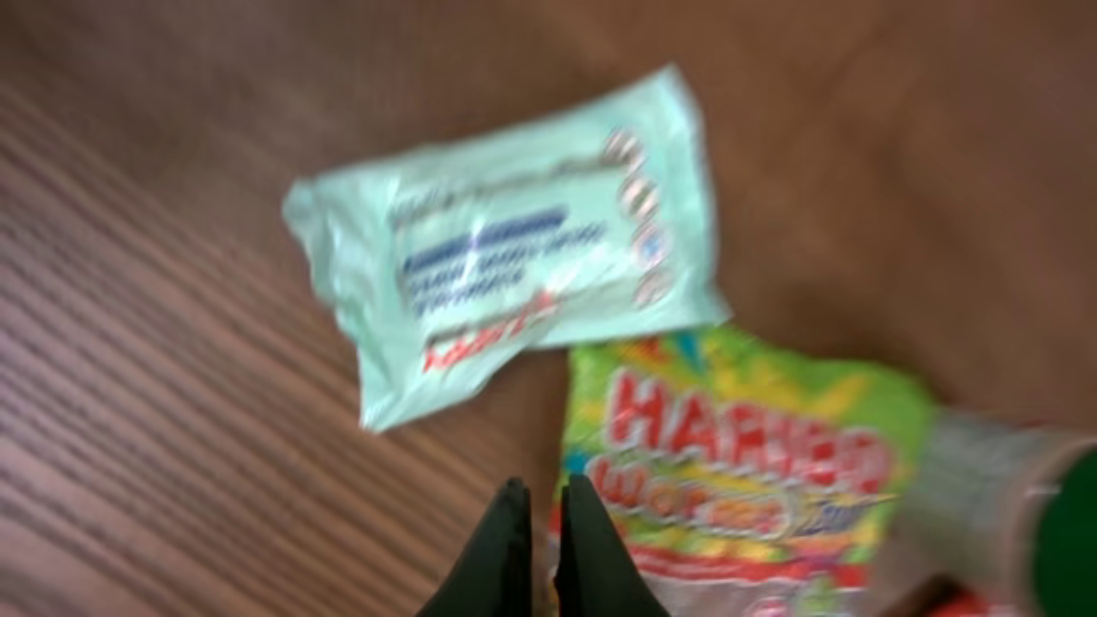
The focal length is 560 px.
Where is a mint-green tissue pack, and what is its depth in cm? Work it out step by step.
Pixel: (516, 242)
Endpoints: (331, 309), (709, 188)
Size in the image = sqrt((709 - 331)**2 + (309 - 188)**2) = 397 px
Physical size ~ 12.9 cm
Depth = focal length * physical size / size in the image = 560 * 12.9 / 397 = 18.2 cm
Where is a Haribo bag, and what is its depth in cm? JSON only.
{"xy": [755, 453], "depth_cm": 18.8}
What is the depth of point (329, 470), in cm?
18.5
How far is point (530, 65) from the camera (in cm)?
19.1
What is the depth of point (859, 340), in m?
0.23
